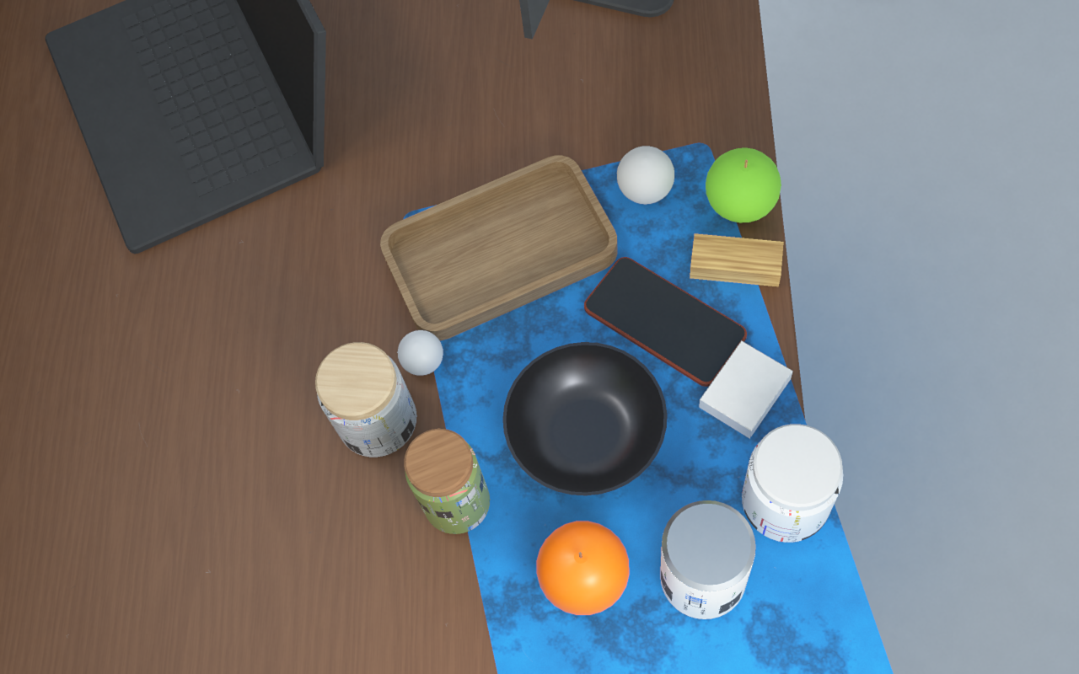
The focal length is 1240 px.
> Tell me the distance from the camera to point column 213, row 78. (in mm) Format: JSON
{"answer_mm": 1337}
> I need the actual distance from point column 213, row 78 to the can at column 706, row 558, not the on-screen one. (in mm) Format: JSON
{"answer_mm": 753}
> I need the actual distance from point column 562, row 461 to the jar at column 366, row 399, not the on-screen one. (in mm) Format: JSON
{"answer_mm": 192}
> What's the z-distance of the jar at column 366, row 399 from the camera? (in mm) Format: JSON
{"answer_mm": 1063}
> Checking: how far is point column 269, row 137 from my camera right now? (in mm) Format: JSON
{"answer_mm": 1299}
> how far away is the box at column 745, row 389 from the camera in this shot
(in mm) Format: JSON
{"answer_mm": 1130}
> Which one is farther, camera-wise: point column 560, row 168 or the can at column 706, row 558? Format: JSON
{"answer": "point column 560, row 168"}
